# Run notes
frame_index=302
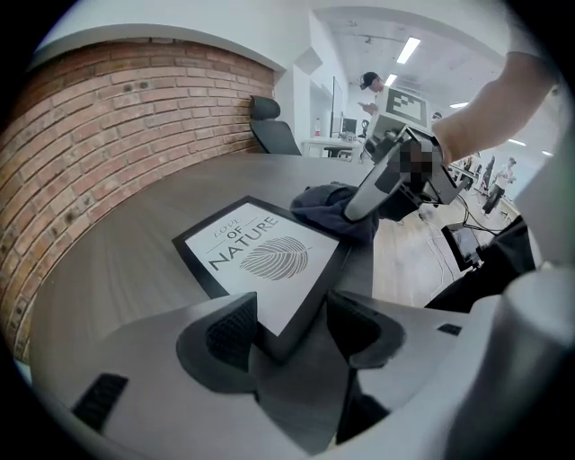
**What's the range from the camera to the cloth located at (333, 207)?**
158 mm.

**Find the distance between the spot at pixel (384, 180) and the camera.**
123 mm.

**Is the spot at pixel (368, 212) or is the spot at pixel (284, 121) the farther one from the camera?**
The spot at pixel (284, 121).

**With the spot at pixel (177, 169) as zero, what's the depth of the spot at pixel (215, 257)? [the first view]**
-374 mm.

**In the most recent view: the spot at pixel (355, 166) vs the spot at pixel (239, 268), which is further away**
The spot at pixel (355, 166).

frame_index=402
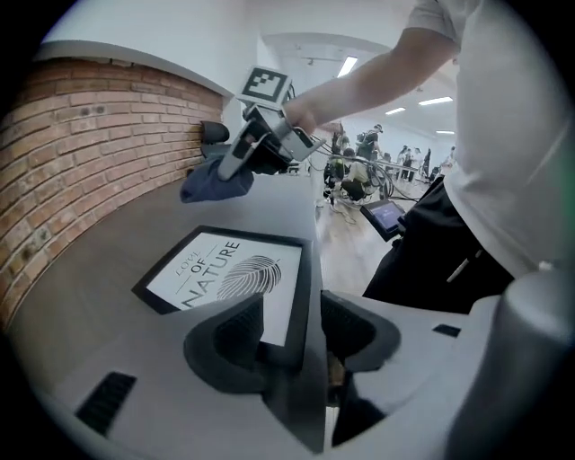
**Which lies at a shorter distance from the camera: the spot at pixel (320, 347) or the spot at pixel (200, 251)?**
The spot at pixel (320, 347).

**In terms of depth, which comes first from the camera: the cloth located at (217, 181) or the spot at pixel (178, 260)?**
The spot at pixel (178, 260).

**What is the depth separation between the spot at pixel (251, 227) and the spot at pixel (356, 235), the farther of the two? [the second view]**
1274 mm.

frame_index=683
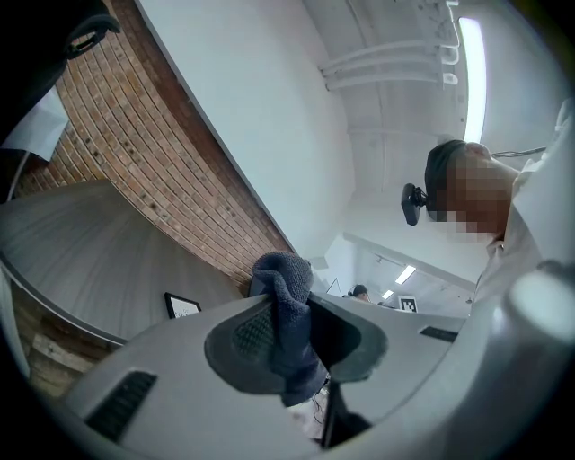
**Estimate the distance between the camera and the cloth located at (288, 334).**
92 mm.

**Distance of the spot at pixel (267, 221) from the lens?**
1330 mm.

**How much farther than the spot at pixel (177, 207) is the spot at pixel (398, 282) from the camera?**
2385 mm.

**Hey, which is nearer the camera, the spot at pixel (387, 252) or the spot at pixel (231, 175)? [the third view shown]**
The spot at pixel (231, 175).

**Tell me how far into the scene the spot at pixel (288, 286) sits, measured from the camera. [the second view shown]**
140 mm.

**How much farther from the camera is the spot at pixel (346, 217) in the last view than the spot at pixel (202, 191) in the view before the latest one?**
1870 mm.

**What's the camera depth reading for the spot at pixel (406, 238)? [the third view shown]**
1438 mm.

